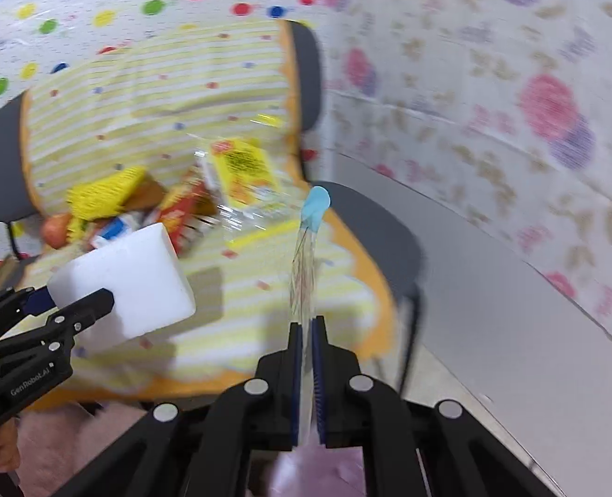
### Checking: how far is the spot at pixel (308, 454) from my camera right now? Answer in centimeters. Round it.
34 centimeters, roughly.

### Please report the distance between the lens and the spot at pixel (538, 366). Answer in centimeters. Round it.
Roughly 41 centimeters from the viewpoint.

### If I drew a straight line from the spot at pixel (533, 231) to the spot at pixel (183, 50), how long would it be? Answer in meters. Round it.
It's about 0.71 meters.

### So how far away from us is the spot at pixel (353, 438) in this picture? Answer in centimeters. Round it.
Estimated at 6 centimeters.

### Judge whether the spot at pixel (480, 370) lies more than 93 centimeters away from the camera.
no

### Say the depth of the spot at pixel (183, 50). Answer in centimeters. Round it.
It's 41 centimeters away.

